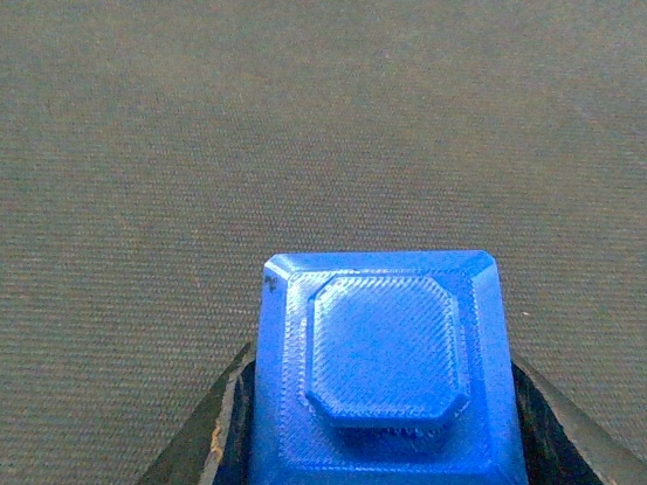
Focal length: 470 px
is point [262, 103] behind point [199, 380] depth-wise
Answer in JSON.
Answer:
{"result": true}
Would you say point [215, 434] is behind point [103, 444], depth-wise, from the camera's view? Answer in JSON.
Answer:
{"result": false}
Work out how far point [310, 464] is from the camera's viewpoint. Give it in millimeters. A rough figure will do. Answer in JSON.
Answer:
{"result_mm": 69}
